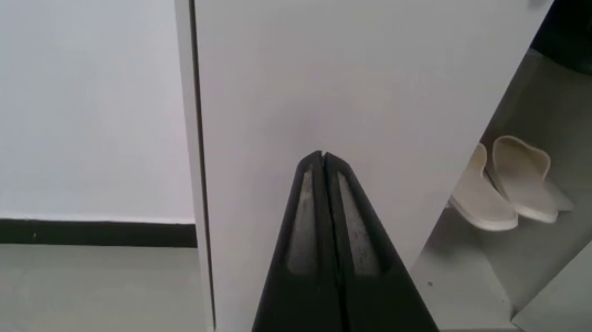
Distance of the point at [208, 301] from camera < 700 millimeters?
Yes
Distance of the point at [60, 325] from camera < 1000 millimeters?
Yes
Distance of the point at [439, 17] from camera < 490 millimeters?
Yes
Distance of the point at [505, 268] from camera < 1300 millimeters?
Yes
